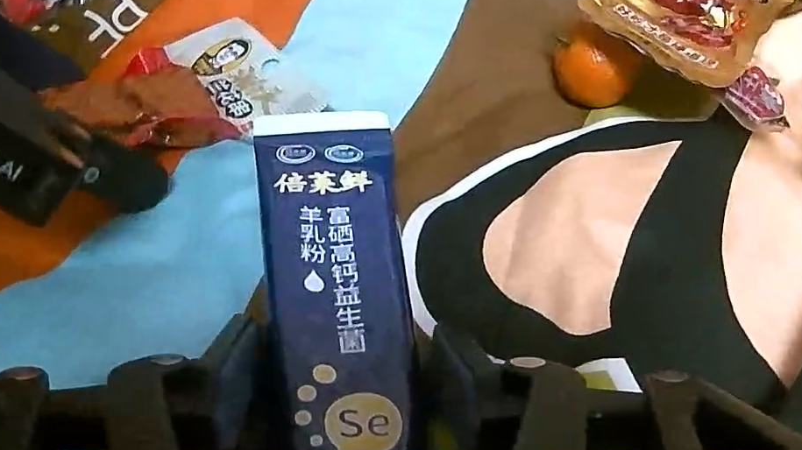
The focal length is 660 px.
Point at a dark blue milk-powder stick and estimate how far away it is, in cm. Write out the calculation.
Location: (339, 277)
Endpoints: (269, 318), (406, 310)
Size in the image = sqrt((406 - 269)^2 + (318 - 310)^2) = 137 px
True size: about 2.9 cm
Distance = focal length * true size / size in the image = 660 * 2.9 / 137 = 14.0 cm
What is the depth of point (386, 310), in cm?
13.7
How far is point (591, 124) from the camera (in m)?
0.227
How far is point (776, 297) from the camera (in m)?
0.154
